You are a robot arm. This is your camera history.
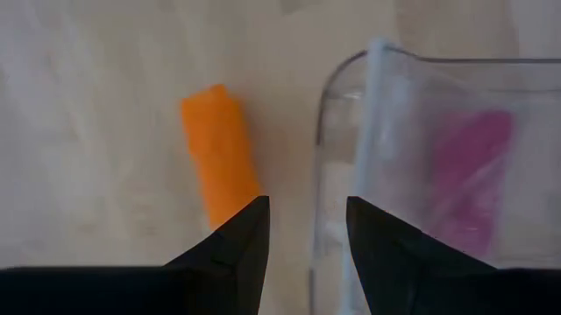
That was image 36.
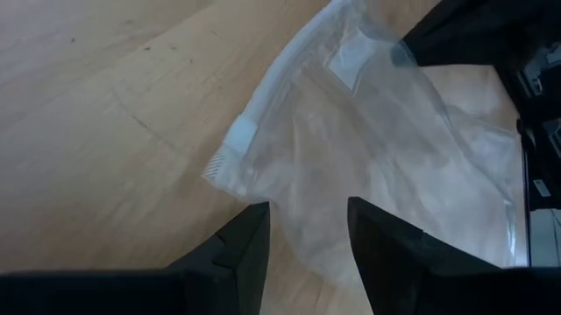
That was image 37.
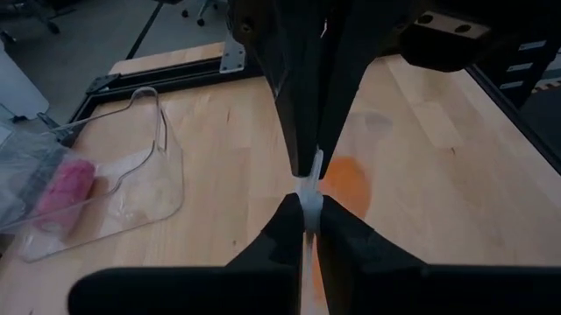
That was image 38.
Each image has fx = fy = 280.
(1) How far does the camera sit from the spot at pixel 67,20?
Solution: It's about 332.5 cm away.
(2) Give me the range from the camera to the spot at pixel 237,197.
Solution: Roughly 38.4 cm.
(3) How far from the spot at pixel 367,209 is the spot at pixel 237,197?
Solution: It's about 17.0 cm.
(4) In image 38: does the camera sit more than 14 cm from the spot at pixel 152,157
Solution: Yes
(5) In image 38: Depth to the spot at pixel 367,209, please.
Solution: About 34.1 cm.
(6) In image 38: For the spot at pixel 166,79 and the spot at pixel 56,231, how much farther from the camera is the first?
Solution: Depth difference is 21.9 cm.
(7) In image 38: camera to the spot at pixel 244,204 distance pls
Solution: Roughly 37.5 cm.
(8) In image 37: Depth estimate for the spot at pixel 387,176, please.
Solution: I'd estimate 16.5 cm.
